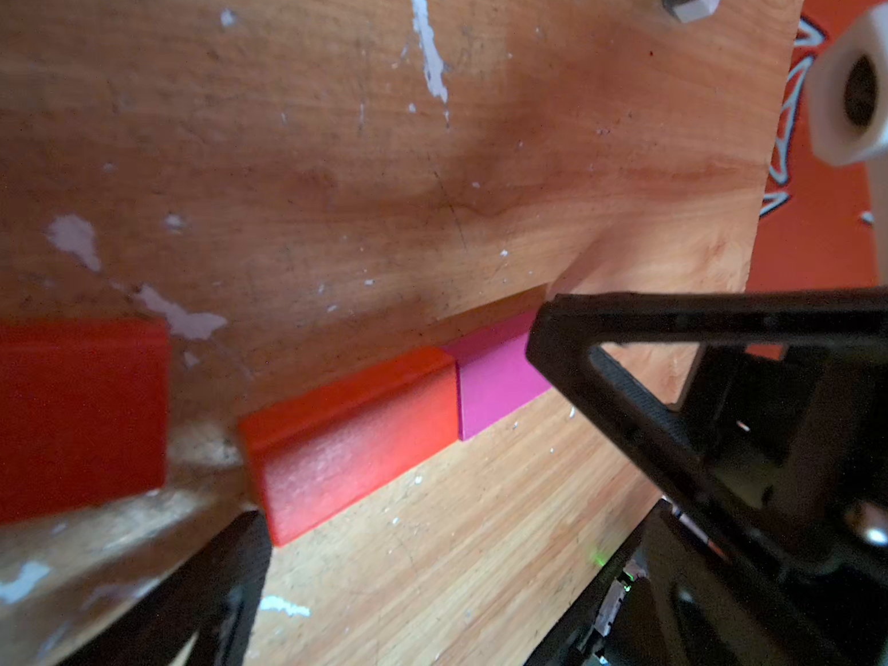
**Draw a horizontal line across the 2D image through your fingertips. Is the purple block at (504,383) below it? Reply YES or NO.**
NO.

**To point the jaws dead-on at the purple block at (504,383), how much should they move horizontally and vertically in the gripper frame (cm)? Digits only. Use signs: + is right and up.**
[1.7, 0.7]

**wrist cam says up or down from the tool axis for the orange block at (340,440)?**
up

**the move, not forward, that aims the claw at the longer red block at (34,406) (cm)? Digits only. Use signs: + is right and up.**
[-6.6, 4.8]

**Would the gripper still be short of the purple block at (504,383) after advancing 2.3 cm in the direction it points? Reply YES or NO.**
YES.

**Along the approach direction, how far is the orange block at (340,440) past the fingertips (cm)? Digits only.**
1.0

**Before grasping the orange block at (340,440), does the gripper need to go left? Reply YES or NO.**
YES.

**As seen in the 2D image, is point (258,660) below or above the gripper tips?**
Below.

